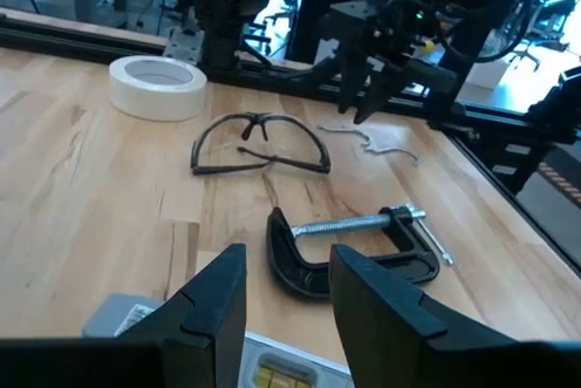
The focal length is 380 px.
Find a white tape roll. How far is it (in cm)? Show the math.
Position in the image: (157, 84)
Edges: (110, 88), (204, 88)
Apparent span = 204 − 110 = 94 px
Real span ≈ 10.6 cm
Depth = focal length × real span ÷ apparent span = 380 × 10.6 ÷ 94 = 42.9 cm
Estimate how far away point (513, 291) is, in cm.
32.5
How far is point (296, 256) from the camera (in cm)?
28.0
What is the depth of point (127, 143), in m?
0.389
